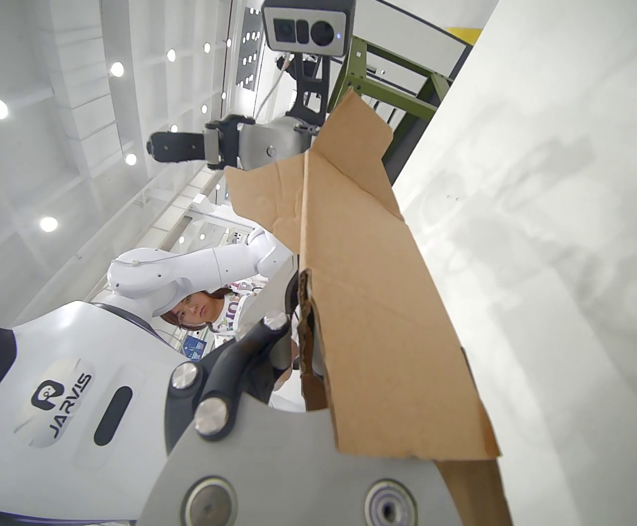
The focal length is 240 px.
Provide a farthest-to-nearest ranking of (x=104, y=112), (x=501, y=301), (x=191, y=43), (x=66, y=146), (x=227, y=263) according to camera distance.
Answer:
(x=191, y=43) → (x=104, y=112) → (x=66, y=146) → (x=227, y=263) → (x=501, y=301)

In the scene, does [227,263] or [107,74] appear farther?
[107,74]

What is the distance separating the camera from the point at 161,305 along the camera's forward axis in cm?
47.9

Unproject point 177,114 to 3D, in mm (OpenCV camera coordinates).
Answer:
(-3155, -3237, 5518)

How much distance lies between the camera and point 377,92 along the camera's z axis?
0.593 m

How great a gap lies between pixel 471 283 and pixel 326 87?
0.282 meters

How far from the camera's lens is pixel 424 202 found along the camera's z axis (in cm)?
42.6

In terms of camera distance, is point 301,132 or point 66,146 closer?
point 301,132

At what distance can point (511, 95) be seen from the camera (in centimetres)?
28.2

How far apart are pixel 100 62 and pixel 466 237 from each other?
5.782 meters

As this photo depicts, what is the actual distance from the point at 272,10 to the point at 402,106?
530mm

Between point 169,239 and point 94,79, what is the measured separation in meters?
3.243

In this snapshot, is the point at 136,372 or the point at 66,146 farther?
the point at 66,146

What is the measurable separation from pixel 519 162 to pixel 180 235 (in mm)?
6474

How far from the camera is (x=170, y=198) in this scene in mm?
5904

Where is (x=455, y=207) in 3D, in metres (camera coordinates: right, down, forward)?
(0.218, -0.063, 0.345)

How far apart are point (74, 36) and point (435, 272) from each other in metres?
5.536

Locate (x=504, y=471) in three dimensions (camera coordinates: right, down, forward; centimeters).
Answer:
(18.3, 20.7, 19.1)

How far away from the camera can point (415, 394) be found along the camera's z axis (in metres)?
0.062

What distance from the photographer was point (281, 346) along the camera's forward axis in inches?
3.22

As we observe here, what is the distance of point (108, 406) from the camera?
10.91 inches

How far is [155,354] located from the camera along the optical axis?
355 millimetres

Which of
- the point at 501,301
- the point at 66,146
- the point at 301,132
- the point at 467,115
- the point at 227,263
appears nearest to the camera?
the point at 301,132
